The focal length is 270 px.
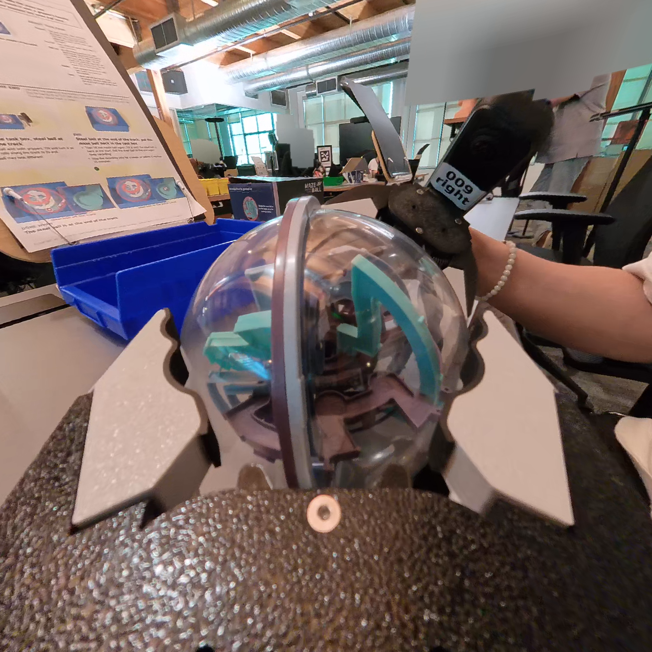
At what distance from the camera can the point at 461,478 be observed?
2.55 inches

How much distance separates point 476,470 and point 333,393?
0.058 meters

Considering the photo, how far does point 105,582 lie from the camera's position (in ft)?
0.140

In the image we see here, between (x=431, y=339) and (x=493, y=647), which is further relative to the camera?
(x=431, y=339)

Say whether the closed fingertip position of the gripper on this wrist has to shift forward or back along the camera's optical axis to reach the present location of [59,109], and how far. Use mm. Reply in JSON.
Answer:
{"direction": "forward", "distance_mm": 281}

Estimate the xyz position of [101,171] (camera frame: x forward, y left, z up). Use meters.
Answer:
(0.458, 0.376, 0.259)

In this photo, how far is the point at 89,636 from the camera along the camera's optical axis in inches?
1.47

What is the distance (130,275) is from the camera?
28.6cm

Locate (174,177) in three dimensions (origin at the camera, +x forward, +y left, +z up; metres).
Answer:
(0.546, 0.303, 0.296)

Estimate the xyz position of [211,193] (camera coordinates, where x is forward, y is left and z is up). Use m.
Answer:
(2.004, 0.840, 0.969)

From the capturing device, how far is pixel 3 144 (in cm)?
38.2

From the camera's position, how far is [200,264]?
0.348 metres

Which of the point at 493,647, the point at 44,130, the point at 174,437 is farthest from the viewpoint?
the point at 44,130

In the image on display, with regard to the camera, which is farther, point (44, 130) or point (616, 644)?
point (44, 130)

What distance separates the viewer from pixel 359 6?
4606 millimetres

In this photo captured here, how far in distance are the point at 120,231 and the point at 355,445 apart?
52.8 centimetres

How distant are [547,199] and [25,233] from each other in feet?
5.464

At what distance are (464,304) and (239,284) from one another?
16.5 centimetres

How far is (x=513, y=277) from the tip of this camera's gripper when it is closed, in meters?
0.248

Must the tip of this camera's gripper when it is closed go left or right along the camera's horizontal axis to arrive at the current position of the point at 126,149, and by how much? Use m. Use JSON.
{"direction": "left", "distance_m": 0.358}

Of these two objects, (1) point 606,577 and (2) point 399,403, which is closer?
(1) point 606,577

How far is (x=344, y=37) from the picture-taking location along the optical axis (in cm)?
482.8

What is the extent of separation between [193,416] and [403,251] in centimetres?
10.7

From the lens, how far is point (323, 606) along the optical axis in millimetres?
40

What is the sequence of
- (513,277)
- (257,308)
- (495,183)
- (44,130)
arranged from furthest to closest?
(44,130) → (513,277) → (495,183) → (257,308)

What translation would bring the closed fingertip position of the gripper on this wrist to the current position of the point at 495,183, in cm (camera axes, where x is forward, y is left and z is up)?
(3.8, -11.8, 8.5)

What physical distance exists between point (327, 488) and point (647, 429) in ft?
1.154
